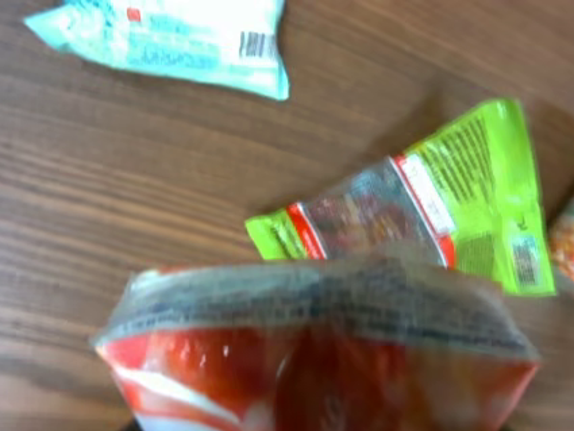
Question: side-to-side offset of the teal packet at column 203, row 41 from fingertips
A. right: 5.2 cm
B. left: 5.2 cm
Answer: B.

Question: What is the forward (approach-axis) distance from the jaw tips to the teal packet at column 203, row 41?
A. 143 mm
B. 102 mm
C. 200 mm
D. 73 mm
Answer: A.

